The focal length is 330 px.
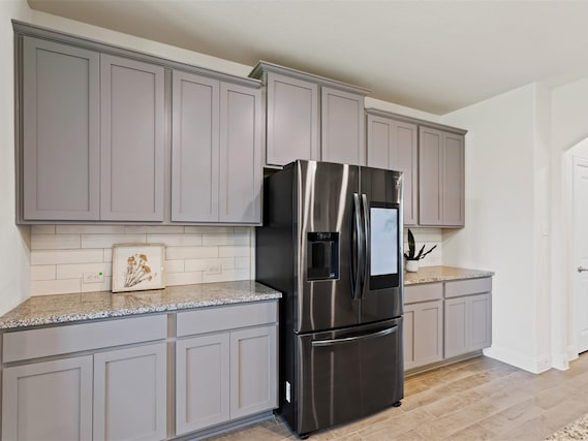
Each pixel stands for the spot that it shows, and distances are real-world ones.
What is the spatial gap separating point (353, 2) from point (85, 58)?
5.57 ft

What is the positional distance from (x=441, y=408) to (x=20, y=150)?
3.31 m

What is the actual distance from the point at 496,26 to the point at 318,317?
2365 mm

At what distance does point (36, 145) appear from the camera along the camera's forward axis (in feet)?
6.43

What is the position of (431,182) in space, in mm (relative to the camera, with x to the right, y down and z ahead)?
(1491, -415, 3584)

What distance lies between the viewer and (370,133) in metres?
3.15

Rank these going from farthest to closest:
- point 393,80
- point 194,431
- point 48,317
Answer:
point 393,80 → point 194,431 → point 48,317

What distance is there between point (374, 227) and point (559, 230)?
2.18 meters

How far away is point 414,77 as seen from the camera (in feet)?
10.3

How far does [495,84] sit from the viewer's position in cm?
324

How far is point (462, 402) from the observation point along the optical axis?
8.57ft

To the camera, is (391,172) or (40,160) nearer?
(40,160)

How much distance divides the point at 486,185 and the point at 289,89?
2430 millimetres

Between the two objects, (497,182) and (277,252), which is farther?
(497,182)

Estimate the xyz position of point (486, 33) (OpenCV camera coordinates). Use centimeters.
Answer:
(139, -136, 239)

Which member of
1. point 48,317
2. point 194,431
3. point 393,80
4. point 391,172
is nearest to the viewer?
point 48,317

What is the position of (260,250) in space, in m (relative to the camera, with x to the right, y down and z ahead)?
(-0.27, 0.25, 2.76)

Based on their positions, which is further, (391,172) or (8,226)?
(391,172)

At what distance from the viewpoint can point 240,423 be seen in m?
2.31

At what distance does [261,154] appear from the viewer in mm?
2597

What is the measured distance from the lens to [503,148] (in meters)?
3.44

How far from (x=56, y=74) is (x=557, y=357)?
4699mm

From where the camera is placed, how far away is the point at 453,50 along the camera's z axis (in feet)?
8.61
